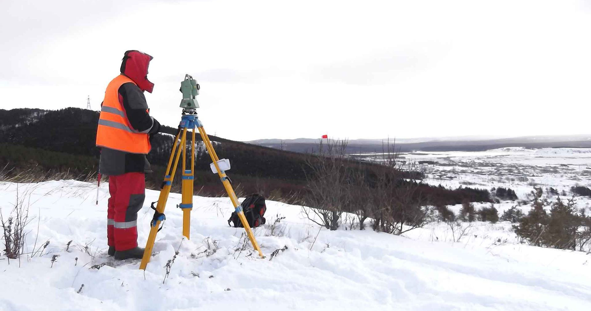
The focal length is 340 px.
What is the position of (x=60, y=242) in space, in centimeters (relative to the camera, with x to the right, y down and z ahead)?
(-234, 86, 335)

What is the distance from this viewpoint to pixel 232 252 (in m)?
3.28

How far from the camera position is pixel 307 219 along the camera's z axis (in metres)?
6.38

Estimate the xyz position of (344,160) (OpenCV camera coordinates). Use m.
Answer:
(0.78, 0.07, 5.33)

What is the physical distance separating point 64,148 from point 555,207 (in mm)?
37555

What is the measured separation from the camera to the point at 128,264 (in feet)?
9.64

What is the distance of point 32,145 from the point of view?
102ft

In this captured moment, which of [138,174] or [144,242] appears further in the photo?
[144,242]

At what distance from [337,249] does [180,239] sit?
67.1 inches

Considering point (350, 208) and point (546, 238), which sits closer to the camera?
point (350, 208)

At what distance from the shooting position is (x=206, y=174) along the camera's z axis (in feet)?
84.4

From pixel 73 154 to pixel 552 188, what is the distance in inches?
2311

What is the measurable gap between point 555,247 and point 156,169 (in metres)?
22.2

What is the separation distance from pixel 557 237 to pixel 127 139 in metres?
14.5

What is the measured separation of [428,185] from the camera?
35.8 metres

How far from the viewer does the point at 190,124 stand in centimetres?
318

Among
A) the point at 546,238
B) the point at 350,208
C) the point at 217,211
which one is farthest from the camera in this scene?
the point at 546,238

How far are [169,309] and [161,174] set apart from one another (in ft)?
65.0

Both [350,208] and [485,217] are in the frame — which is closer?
[350,208]

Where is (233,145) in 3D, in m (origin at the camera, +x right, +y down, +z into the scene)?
(-6.63, -1.08, 36.06)

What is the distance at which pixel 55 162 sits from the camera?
66.1ft

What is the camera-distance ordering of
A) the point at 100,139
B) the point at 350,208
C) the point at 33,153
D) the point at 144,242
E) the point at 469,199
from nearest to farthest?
the point at 100,139 < the point at 144,242 < the point at 350,208 < the point at 33,153 < the point at 469,199

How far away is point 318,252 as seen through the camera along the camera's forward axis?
11.6 feet
